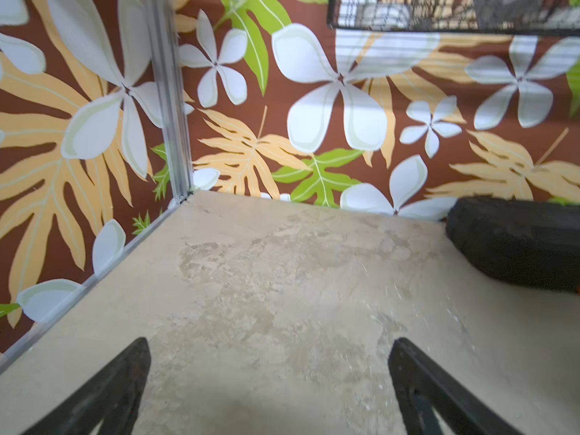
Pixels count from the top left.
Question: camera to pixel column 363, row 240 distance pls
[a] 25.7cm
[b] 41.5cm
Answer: b

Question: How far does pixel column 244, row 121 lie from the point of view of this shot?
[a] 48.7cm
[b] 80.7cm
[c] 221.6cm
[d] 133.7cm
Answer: a

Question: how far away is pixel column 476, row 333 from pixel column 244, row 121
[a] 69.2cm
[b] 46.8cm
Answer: b

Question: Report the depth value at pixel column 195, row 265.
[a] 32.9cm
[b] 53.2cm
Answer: a

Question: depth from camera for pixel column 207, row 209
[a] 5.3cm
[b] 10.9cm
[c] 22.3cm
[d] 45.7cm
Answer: d

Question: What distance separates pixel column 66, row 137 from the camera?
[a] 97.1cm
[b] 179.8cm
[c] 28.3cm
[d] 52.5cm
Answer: c

